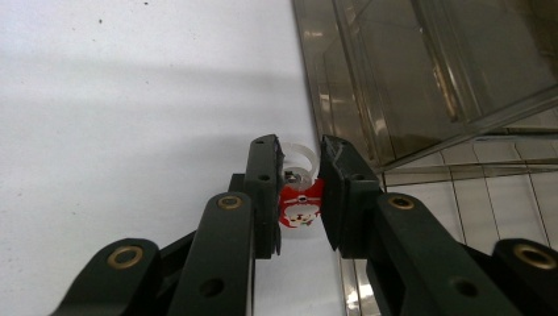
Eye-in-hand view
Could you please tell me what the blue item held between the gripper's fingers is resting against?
The item between the gripper's fingers is actually red and white, not blue.
depth check: the surface at (290, 71) vs the spot located at (421, 73), which is farther
the surface at (290, 71)
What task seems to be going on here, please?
Grasping or placing a small object
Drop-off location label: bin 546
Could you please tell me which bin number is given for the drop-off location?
Bin 546
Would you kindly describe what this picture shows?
A dark two-fingered gripper holds a small item over a white surface, with a transparent plastic container and a wire grid to the right.
